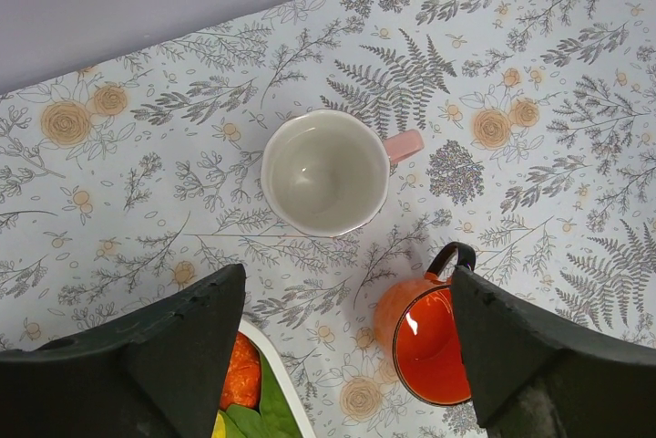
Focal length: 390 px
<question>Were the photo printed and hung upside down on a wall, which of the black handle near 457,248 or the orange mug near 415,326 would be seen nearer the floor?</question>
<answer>the black handle</answer>
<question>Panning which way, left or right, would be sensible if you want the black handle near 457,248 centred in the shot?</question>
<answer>right</answer>
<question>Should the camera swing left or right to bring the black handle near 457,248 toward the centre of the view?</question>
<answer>right</answer>
